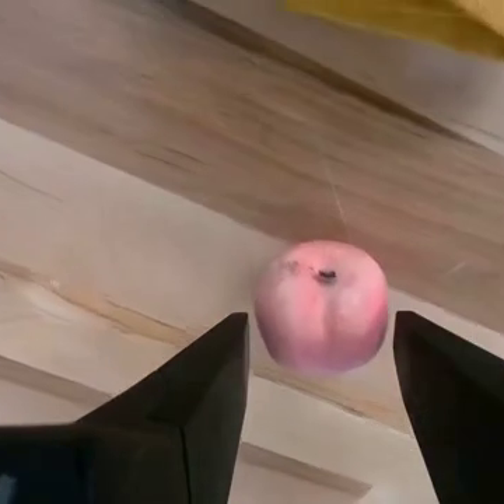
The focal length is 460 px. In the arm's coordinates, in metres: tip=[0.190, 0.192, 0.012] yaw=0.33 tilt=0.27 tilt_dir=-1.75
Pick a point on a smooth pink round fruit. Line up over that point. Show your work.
Smooth pink round fruit: at (321, 303)
Going straight down, the gripper lands at: (328, 331)
Error right in the picture ~ -0.002 m
Error up in the picture ~ 0.016 m
Picture right, in the arm's axes = (cos(yaw), sin(yaw)) = (cos(0.33), sin(0.33)) = (0.946, 0.324)
Picture up, in the arm's axes = (-sin(yaw), cos(yaw)) = (-0.324, 0.946)
Move = error right * picture right + error up * picture up = -0.002 * (0.946, 0.324) + 0.016 * (-0.324, 0.946) = (-0.007, 0.014) m
Target = tip + move = (0.190, 0.192) + (-0.007, 0.014) = (0.183, 0.206) m
Distance to move = sqrt((-0.007)**2 + 0.014**2) = 0.016 m
Already lined up (within 0.02 m)? 0.016 < 0.02, so yes
